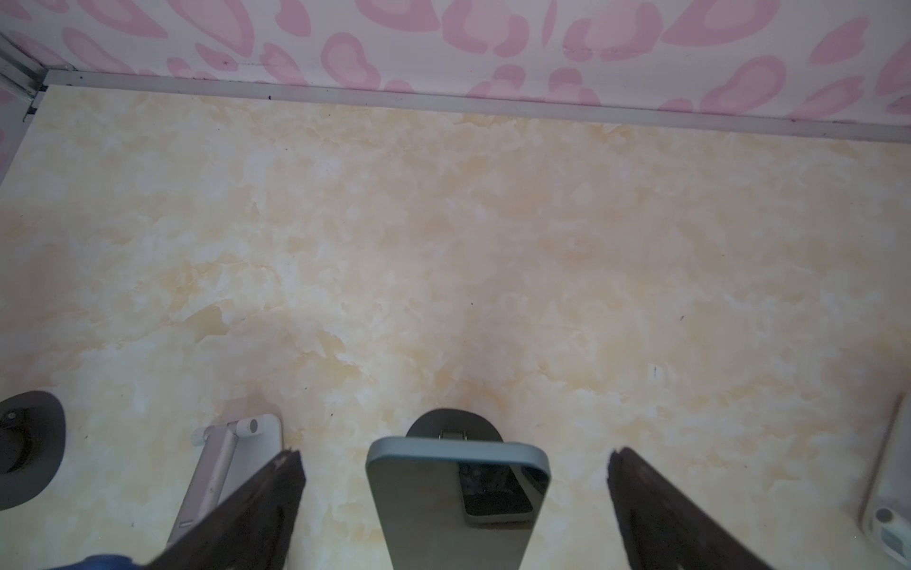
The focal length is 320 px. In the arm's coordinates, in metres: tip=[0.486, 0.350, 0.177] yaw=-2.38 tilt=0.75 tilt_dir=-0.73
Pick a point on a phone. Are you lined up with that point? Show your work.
Phone: at (433, 507)
Going straight down, the gripper lands at: (453, 454)
Offset right in the image ≈ -0.011 m
Offset up in the image ≈ -0.024 m
Image right, in the arm's axes = (cos(yaw), sin(yaw)) = (cos(-2.38), sin(-2.38)) = (-0.724, -0.690)
Image up, in the arm's axes = (-sin(yaw), cos(yaw)) = (0.690, -0.724)
Move = offset right · image right + offset up · image up = -0.011 · (-0.724, -0.690) + (-0.024) · (0.690, -0.724) = (-0.009, 0.025) m
Target = tip + move = (0.486, 0.350) + (-0.009, 0.025) = (0.477, 0.375) m
Distance to move = √((-0.009)² + 0.025²) = 0.027 m
Lined up (within 0.02 m)? 0.027 ≥ 0.02, so no
